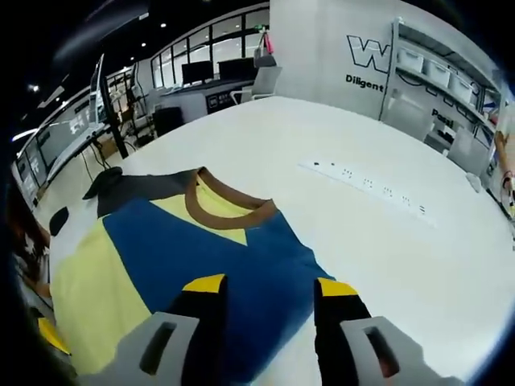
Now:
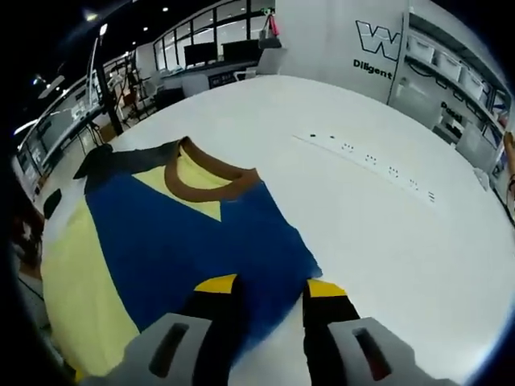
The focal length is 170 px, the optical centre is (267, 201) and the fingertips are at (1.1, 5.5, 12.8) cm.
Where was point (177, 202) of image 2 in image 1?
[201, 228]
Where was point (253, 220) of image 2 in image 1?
[274, 245]
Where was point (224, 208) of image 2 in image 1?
[248, 235]
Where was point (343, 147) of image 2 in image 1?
[343, 173]
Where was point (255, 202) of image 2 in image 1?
[276, 230]
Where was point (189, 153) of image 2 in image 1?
[207, 182]
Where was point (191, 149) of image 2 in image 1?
[208, 179]
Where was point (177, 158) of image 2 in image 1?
[195, 187]
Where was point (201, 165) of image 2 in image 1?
[220, 194]
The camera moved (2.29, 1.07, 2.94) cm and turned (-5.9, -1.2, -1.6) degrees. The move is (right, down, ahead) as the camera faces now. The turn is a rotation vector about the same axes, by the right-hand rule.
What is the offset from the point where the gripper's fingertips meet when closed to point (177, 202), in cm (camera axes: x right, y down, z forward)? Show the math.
Same point in image 1: (201, 228)
Lens distortion: too large to triangulate
Estimated depth ~ 16.3 cm
Right of the camera ~ -9.6 cm
Down from the camera ~ 0.1 cm
From the fingertips = (right, down, depth) - fingertips = (-9.6, 0.1, 16.3) - (1.1, 5.5, 12.8) = (-10.7, -5.4, 3.5) cm
Is that point where the fingertips would close? no
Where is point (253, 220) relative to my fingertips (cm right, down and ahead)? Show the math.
Same point in image 1: (274, 245)
Lens distortion: small
Without the rotation = (274, 245) rotated by (5.9, 1.2, 1.6) degrees = (276, 227)
Shift in x = 276 - 253 = 23 px
Pixels from centre = 276 - 267 = 9 px
Depth = (focal length * move right - pixels from centre * move ahead) / shift = (170 * 2.29 - 9 * 2.94) / 23 = (389.3 - 26.46) / 23 = 362.84 / 23 = 15.8 cm
Right of the camera = (x - centre x) * depth / focal length = (253 - 267) * 15.8 / 170 = -1.3 cm
Down from the camera = (y - centre y) * depth / focal length = (220 - 201) * 15.8 / 170 = 1.8 cm
From the fingertips = (right, down, depth) - fingertips = (-1.3, 1.8, 15.8) - (1.1, 5.5, 12.8) = (-2.4, -3.7, 3.0) cm
Is that point where the fingertips would close? no
